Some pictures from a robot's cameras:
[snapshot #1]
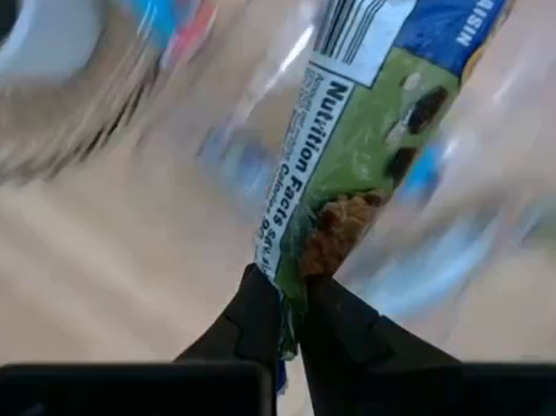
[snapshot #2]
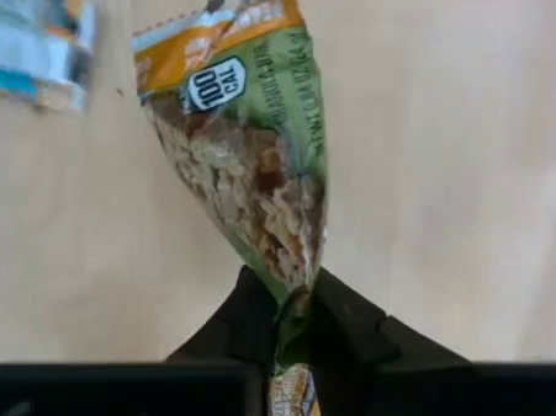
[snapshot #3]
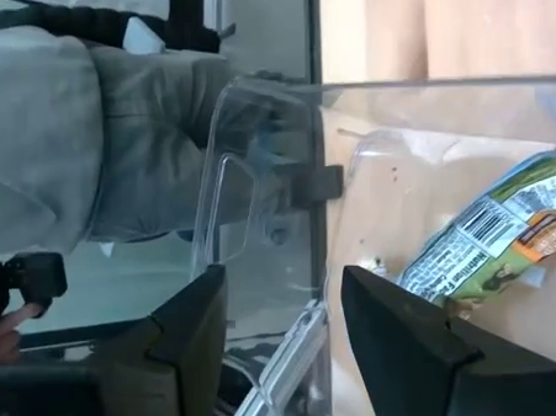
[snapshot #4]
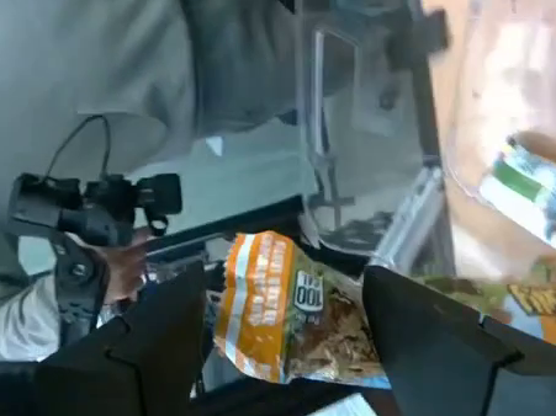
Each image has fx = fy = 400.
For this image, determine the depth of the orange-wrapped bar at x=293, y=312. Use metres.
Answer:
Roughly 0.095m from the viewpoint.
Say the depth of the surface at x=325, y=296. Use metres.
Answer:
The depth is 0.100m.
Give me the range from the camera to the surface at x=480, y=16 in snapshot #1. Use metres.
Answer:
Its depth is about 0.073m.
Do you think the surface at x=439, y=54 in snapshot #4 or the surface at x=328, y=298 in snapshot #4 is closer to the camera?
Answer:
The surface at x=328, y=298 in snapshot #4, by the look of it.
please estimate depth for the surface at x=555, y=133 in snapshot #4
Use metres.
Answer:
About 0.222m.
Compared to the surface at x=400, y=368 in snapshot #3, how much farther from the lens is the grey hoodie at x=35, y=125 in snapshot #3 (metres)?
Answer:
Approximately 0.545m.
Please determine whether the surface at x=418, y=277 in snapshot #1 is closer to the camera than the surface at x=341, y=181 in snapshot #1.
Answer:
No
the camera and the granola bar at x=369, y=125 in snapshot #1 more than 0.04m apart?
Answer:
Yes
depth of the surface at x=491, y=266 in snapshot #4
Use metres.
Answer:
The camera is 0.283m from the surface at x=491, y=266 in snapshot #4.
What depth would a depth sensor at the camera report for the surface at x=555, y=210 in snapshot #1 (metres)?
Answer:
0.287m from the camera.
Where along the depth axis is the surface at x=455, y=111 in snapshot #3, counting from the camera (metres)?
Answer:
The depth is 0.239m.
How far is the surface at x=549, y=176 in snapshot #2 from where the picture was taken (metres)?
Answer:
It's roughly 0.184m from the lens.
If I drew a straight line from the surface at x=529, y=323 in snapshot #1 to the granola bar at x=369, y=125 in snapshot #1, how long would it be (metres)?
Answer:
0.304m or so.
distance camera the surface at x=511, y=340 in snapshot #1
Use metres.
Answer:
Somewhere near 0.313m.
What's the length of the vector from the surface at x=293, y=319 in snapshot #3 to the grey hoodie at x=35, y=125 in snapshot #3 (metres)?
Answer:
0.555m
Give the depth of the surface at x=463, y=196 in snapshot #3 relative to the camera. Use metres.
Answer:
About 0.234m.
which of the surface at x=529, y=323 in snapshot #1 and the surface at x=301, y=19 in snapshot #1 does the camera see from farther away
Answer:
The surface at x=529, y=323 in snapshot #1, I'd say.
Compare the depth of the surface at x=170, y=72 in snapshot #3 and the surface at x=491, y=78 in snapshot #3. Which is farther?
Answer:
Farther: the surface at x=170, y=72 in snapshot #3
